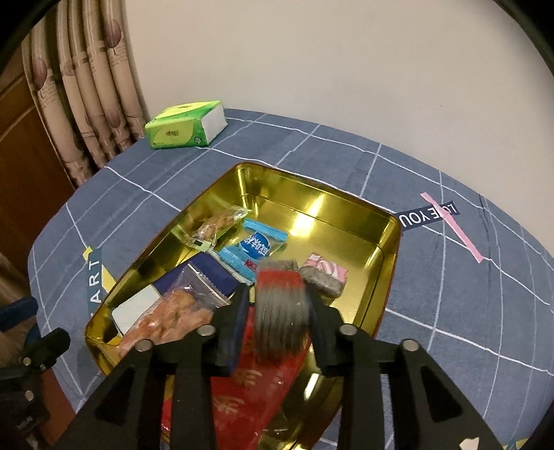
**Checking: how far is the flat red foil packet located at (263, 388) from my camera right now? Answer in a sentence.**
The distance between the lens and the flat red foil packet located at (263, 388) is 9.1 cm.

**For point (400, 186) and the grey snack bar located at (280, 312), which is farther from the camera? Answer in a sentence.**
Ranking point (400, 186) and the grey snack bar located at (280, 312) by depth, the farther comes out as point (400, 186).

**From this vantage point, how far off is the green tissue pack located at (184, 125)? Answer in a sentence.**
The green tissue pack located at (184, 125) is at a depth of 30.5 cm.

